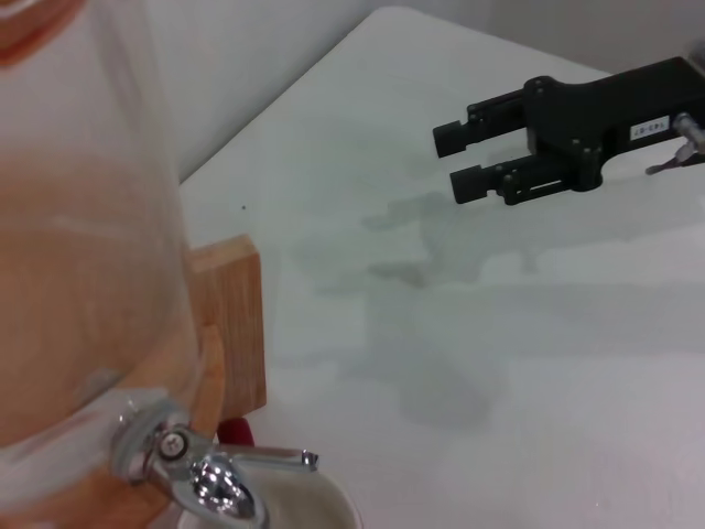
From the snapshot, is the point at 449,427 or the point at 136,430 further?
the point at 449,427

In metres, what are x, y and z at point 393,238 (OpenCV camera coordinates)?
(0.036, -0.022, 0.501)

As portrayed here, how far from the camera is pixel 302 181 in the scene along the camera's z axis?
538 millimetres

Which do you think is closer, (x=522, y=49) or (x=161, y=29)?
(x=161, y=29)

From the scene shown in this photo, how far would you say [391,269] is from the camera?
1.581ft

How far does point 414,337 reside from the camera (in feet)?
1.458

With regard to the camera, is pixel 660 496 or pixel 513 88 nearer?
pixel 660 496

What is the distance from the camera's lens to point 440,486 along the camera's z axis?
1.247 ft

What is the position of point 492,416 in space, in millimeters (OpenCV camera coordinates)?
(90, 91, 410)

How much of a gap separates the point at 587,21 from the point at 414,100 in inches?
19.66

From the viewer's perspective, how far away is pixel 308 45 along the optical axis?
62.9cm

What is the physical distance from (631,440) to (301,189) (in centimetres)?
29.3

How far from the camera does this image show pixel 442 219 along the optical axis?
0.517m

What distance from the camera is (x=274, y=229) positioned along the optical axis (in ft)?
1.645

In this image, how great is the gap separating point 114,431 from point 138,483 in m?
0.024

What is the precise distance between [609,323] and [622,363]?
1.24 inches

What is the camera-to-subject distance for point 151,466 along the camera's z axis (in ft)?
0.767

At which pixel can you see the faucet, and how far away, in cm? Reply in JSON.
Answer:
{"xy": [212, 485], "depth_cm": 23.3}
